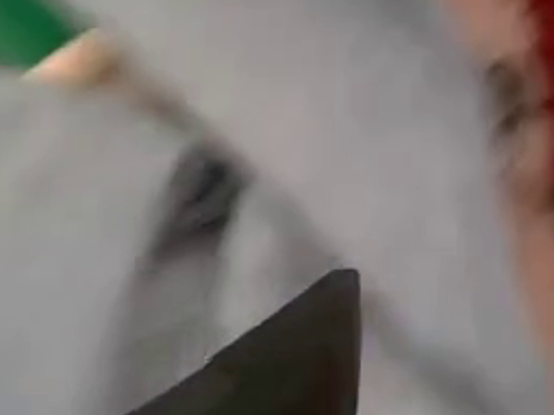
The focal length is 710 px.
Estimate how far from the lens the point at (187, 294) is. -> Estimated at 26.1 centimetres.
Looking at this photo, what's the depth of the point at (387, 155)? -> Depth: 29.0 centimetres.
How far back from the lens is the point at (403, 207)? -> The camera is 28.7 centimetres from the point at (403, 207).
The point at (515, 214) is less than 50 centimetres from camera, true? Answer yes or no. -> Yes.
camera to the point at (72, 77) distance pls -> The point at (72, 77) sits about 26.7 centimetres away.
Find the depth of the point at (44, 407). -> Roughly 24.5 centimetres from the viewpoint.
Say the depth of the point at (437, 214). -> 29.5 centimetres or so.
